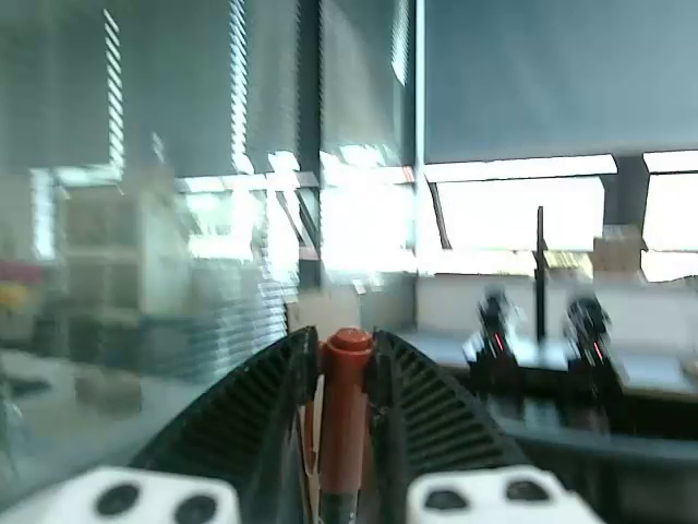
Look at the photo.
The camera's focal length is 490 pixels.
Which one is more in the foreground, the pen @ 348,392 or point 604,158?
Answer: The pen @ 348,392.
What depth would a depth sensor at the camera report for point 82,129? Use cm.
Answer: 83 cm.
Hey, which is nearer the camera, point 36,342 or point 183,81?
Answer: Point 36,342.
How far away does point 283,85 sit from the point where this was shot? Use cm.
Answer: 133 cm.
